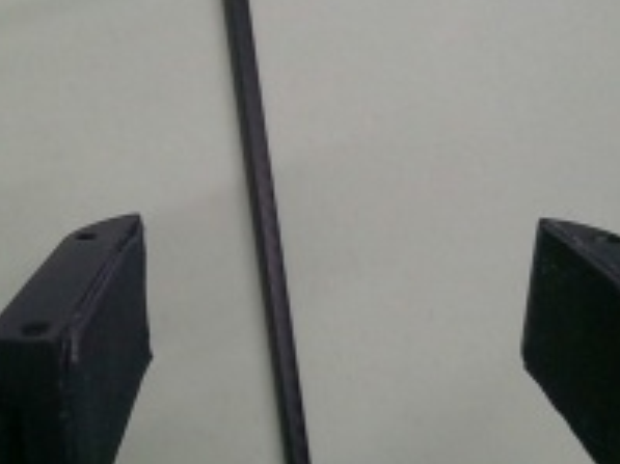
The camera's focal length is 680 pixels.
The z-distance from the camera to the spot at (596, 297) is 8.8 cm.
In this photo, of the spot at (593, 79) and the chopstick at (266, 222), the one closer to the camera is the chopstick at (266, 222).
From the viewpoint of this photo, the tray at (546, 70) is 23.0 cm away.
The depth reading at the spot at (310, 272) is 16.9 cm.
